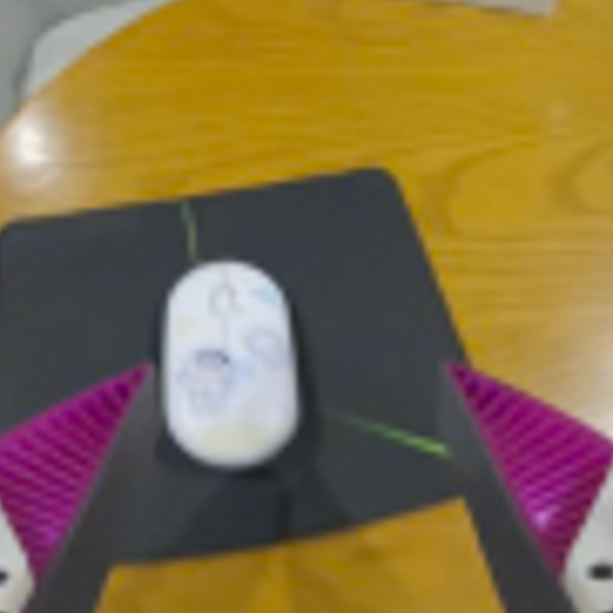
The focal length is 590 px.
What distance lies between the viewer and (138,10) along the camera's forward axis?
0.874 metres

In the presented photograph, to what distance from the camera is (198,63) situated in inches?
15.42

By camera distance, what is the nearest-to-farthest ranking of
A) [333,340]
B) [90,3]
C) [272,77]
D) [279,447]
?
1. [279,447]
2. [333,340]
3. [272,77]
4. [90,3]

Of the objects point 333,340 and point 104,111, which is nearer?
point 333,340

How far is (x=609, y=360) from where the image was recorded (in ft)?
0.980

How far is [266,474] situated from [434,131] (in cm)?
24.2

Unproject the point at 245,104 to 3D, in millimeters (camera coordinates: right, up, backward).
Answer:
(-41, 133, -374)

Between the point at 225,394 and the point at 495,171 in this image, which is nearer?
the point at 225,394

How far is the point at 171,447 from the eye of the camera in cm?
26.9

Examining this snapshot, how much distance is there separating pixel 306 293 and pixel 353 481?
0.335ft

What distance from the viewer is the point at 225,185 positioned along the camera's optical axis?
34.3 centimetres

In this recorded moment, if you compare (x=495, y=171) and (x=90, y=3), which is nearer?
(x=495, y=171)

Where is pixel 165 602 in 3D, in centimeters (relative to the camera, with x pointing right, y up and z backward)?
(-6.1, -13.9, -23.6)

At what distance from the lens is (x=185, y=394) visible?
10.02 inches

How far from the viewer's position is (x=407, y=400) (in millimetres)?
285

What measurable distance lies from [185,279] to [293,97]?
163 mm

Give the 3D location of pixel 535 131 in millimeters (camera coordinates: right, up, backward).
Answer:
(161, 115, -377)

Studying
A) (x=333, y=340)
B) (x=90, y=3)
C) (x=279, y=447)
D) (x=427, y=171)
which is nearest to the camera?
(x=279, y=447)

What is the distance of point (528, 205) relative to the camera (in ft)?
1.134

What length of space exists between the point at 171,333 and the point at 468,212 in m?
0.186

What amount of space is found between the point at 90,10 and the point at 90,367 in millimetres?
830

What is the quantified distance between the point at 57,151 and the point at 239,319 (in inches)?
7.07

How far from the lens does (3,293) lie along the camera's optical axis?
0.973 ft
